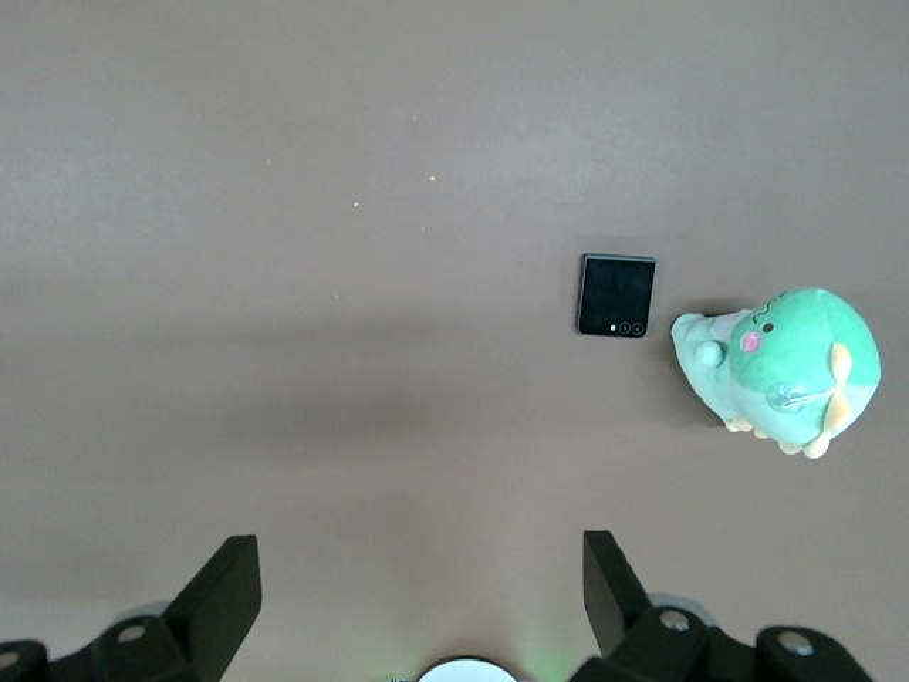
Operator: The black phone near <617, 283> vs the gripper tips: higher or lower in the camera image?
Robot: Higher.
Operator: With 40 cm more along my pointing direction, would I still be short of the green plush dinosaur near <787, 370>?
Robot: No.
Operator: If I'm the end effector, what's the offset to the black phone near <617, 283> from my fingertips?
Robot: Right: 17.6 cm; up: 7.4 cm; forward: 40.4 cm.
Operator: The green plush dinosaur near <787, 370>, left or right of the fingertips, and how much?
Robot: Right: 26.1 cm.
